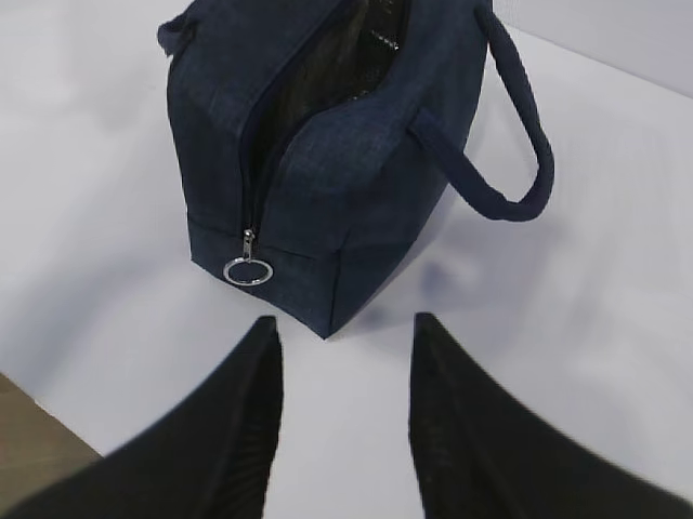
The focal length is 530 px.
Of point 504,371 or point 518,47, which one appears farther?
point 518,47

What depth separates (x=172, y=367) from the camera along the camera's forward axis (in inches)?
14.34

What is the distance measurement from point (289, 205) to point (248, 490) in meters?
0.203

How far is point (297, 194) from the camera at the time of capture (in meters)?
0.267

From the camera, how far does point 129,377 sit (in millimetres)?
359

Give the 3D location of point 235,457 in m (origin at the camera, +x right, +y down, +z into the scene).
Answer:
(-0.015, 0.029, 0.071)

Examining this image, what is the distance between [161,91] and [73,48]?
118mm

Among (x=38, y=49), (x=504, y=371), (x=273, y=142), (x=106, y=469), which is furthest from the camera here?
(x=38, y=49)

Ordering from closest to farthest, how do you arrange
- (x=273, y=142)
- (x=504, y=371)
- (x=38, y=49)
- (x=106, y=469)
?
(x=106, y=469)
(x=273, y=142)
(x=504, y=371)
(x=38, y=49)

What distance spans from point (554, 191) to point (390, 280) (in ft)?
0.556

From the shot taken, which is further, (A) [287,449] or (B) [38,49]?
(B) [38,49]

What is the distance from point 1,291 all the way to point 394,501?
314mm

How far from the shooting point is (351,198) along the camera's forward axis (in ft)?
0.864

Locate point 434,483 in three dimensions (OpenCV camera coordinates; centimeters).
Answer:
(1.5, 4.3, 9.5)

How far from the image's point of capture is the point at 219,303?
15.39 inches

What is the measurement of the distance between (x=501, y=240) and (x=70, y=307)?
1.083 feet

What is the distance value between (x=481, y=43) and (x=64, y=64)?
1.374 feet

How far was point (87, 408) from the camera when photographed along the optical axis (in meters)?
0.348

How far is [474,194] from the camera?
0.279 metres

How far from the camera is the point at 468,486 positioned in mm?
71

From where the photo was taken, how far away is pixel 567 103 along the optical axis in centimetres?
52.1

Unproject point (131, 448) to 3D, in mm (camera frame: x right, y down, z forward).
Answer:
(-29, 27, 70)

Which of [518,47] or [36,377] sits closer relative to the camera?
[36,377]
